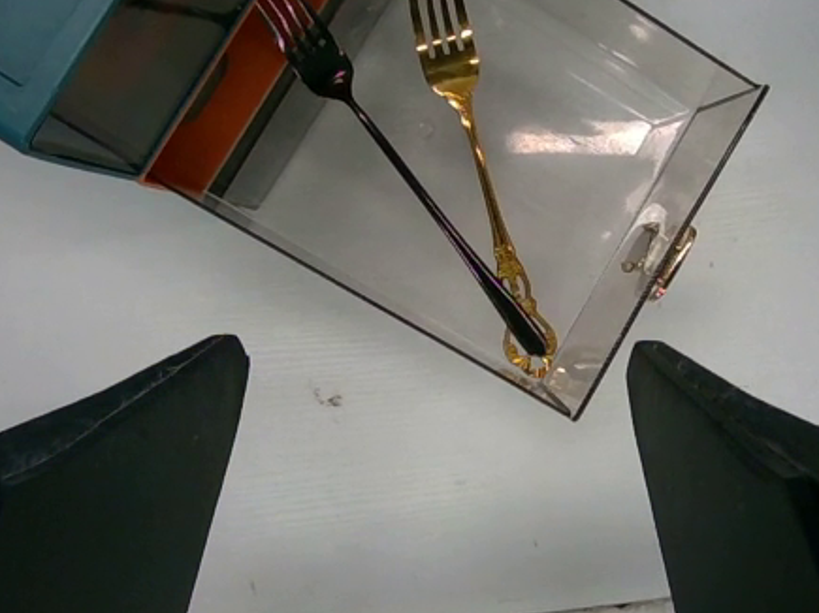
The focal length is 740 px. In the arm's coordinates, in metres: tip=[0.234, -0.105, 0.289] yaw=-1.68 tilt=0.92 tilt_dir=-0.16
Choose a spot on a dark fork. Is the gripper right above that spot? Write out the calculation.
Dark fork: pixel (305, 40)
Spot straight below the gripper: (423, 314)
Gap right in the picture ≈ -0.055 m
Gap up in the picture ≈ 0.126 m
Picture right, in the arm's axes = (cos(yaw), sin(yaw)) = (cos(-1.68), sin(-1.68)) = (-0.109, -0.994)
Picture up, in the arm's axes = (-sin(yaw), cos(yaw)) = (0.994, -0.109)
Move = gap right × picture right + gap up × picture up = -0.055 × (-0.109, -0.994) + 0.126 × (0.994, -0.109) = (0.131, 0.041) m
Goal = tip + move = (0.234, -0.105) + (0.131, 0.041) = (0.365, -0.064) m
Length of the move = √(0.131² + 0.041²) = 0.137 m
Lined up (within 0.02 m)? 0.137 ≥ 0.02, so no
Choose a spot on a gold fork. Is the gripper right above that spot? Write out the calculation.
Gold fork: pixel (447, 51)
Spot straight below the gripper: (423, 314)
Gap right in the picture ≈ 0.008 m
Gap up in the picture ≈ 0.116 m
Picture right, in the arm's axes = (cos(yaw), sin(yaw)) = (cos(-1.68), sin(-1.68)) = (-0.109, -0.994)
Picture up, in the arm's axes = (-sin(yaw), cos(yaw)) = (0.994, -0.109)
Move = gap right × picture right + gap up × picture up = 0.008 × (-0.109, -0.994) + 0.116 × (0.994, -0.109) = (0.114, -0.021) m
Goal = tip + move = (0.234, -0.105) + (0.114, -0.021) = (0.348, -0.126) m
Length of the move = √(0.114² + (-0.021)²) = 0.116 m
Lined up (within 0.02 m)? 0.116 ≥ 0.02, so no
